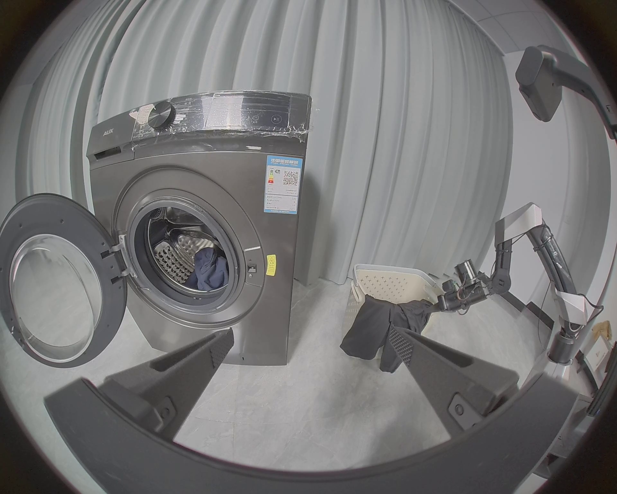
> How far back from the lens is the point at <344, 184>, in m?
0.918 metres
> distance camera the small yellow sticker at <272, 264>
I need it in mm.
374 millimetres
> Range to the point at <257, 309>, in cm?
42.6 centimetres
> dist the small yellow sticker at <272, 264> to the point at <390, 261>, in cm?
102.0 centimetres
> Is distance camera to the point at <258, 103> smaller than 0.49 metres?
yes
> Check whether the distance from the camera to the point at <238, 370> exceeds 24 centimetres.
yes
